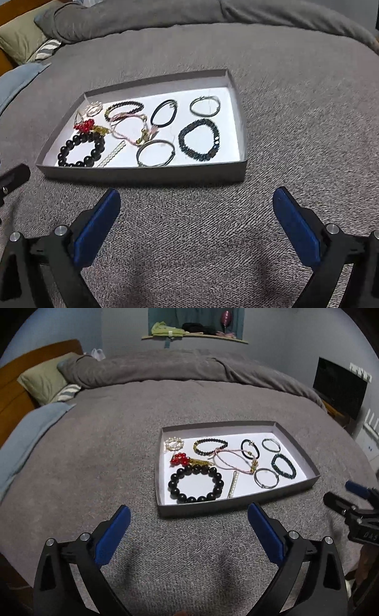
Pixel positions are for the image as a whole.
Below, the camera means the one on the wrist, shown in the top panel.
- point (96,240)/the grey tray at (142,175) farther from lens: The grey tray at (142,175).
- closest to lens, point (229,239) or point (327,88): Point (229,239).
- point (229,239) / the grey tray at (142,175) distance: 108 millimetres.
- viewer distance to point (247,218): 167 millimetres.
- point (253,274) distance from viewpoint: 142 millimetres.
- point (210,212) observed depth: 177 millimetres.
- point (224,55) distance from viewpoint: 406 millimetres.
